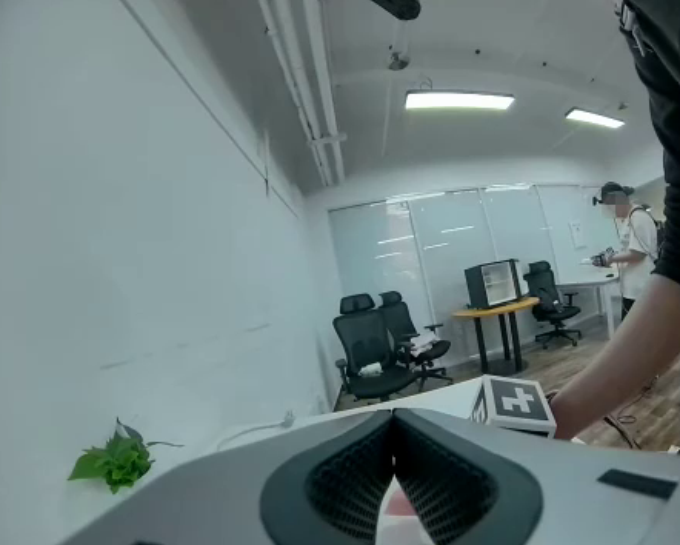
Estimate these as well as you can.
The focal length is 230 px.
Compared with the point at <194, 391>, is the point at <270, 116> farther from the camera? yes
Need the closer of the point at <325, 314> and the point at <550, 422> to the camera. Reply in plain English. Looking at the point at <325, 314> and the point at <550, 422>, what sits nearer the lens is the point at <550, 422>.
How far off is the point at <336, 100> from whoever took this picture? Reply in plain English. The camera sees the point at <336, 100> at a depth of 2.57 m.
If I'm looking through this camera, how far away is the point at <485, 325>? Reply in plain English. The point at <485, 325> is at a depth of 2.67 m.
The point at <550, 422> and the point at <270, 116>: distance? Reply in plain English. The 3D distance between the point at <550, 422> and the point at <270, 116> comes to 2.75 m.
